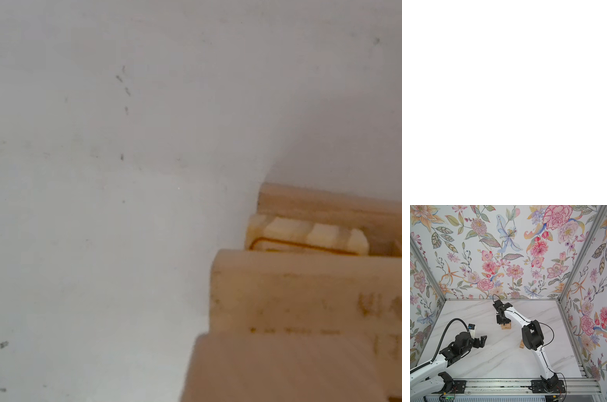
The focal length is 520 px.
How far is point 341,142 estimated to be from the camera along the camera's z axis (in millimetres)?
141

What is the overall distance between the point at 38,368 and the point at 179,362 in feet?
0.141

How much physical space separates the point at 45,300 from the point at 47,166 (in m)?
0.038

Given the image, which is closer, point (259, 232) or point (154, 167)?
point (259, 232)

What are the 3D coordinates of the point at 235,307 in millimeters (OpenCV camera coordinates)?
(8, 20, 110)

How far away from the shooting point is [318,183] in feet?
0.474

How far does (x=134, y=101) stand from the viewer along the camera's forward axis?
0.150 m

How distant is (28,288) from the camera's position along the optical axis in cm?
16.6

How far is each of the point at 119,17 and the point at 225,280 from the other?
77 mm

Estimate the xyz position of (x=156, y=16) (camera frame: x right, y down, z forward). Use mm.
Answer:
(-11, -47, 144)

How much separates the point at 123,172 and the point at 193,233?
2.6 cm

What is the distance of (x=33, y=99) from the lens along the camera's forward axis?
0.155m

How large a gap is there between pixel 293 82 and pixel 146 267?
0.066 metres

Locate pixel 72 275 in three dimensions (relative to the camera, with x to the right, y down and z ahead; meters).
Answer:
(-0.037, 0.020, 0.163)

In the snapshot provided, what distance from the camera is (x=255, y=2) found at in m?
0.139

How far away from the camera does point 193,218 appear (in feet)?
0.502

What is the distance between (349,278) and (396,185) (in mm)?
48

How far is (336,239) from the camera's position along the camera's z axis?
4.74 inches

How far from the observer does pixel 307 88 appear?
0.140 m

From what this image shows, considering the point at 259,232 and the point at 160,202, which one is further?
the point at 160,202
